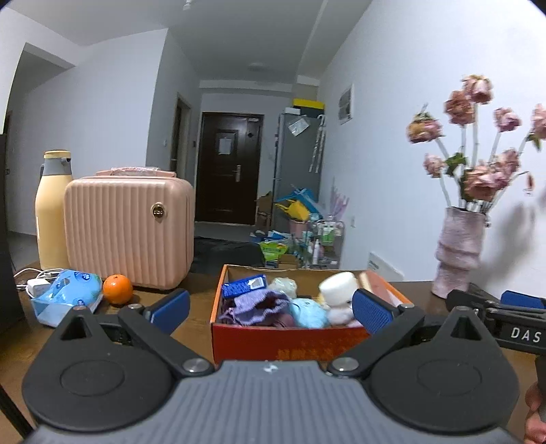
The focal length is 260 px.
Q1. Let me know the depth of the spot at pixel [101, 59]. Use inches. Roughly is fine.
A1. about 82in

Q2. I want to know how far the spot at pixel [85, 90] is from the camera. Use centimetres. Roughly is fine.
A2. about 215cm

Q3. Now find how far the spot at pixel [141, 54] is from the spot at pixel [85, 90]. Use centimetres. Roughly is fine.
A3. about 84cm

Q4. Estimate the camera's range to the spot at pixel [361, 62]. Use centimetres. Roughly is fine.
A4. about 172cm

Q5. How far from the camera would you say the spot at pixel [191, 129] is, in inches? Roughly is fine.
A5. about 159in

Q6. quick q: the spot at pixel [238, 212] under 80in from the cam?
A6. no

